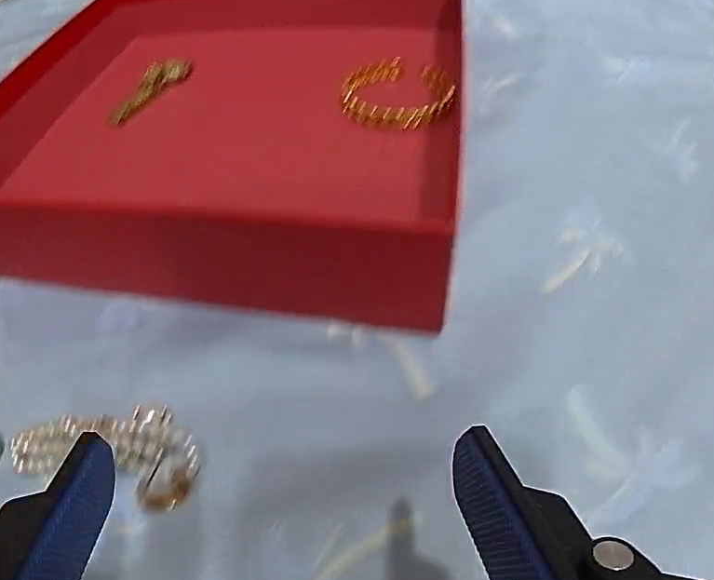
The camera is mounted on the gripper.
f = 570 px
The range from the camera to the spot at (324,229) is 6.5 inches.
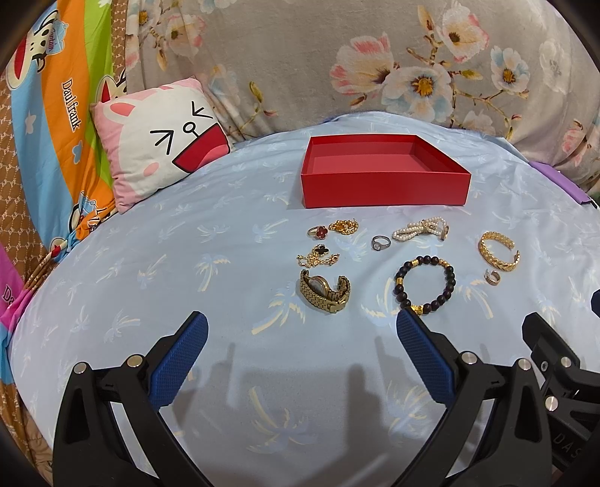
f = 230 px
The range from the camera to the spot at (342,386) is 4.9 inches.
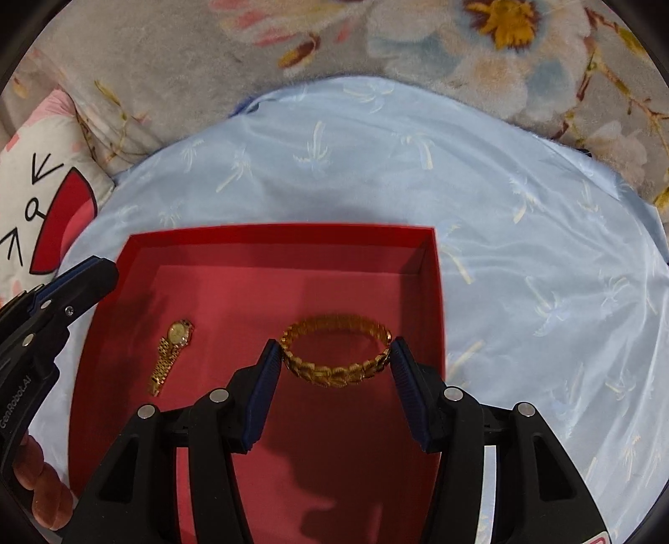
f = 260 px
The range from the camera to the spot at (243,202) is 8.4 inches.
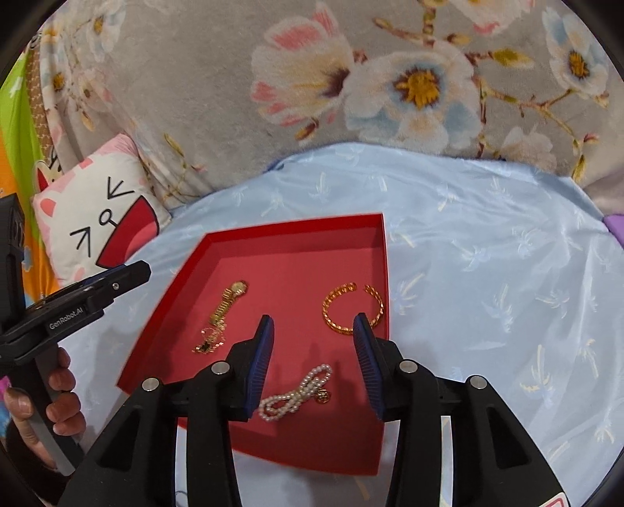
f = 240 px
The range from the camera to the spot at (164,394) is 2.4 inches.
